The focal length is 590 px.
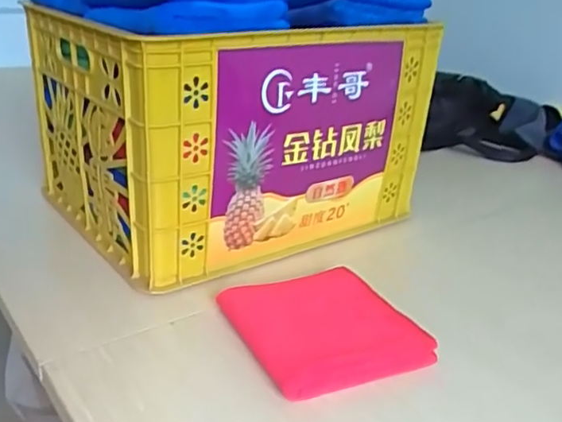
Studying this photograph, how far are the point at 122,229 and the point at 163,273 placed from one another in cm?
9.4

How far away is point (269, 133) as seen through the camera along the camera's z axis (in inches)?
28.29

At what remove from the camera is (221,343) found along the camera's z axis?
0.594 metres

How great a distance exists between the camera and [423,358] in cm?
59.3

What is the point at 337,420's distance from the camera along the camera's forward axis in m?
0.517

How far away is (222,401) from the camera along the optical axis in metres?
0.522

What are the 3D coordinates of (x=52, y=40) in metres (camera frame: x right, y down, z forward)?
(-0.316, -0.237, 0.807)

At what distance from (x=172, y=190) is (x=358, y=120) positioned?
0.297 meters

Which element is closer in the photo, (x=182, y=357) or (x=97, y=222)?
(x=182, y=357)

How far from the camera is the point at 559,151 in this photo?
1.376 meters

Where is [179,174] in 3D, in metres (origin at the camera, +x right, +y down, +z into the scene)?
(-0.113, -0.041, 0.652)

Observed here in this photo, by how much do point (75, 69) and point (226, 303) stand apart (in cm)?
37.2

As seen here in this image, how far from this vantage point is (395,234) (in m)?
0.917

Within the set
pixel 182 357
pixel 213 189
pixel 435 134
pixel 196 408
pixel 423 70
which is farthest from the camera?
pixel 435 134

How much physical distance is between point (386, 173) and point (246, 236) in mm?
268

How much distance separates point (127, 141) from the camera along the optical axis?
0.668 meters

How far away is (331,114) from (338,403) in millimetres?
385

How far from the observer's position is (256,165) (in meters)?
0.716

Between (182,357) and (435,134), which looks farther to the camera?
(435,134)

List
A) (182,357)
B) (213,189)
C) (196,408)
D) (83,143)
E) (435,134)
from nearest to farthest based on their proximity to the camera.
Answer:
(196,408) < (182,357) < (213,189) < (83,143) < (435,134)

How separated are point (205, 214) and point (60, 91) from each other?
29.9 centimetres

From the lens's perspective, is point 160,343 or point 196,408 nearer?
point 196,408

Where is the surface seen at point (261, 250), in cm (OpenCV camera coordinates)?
(-2.5, 5.3, 78.5)
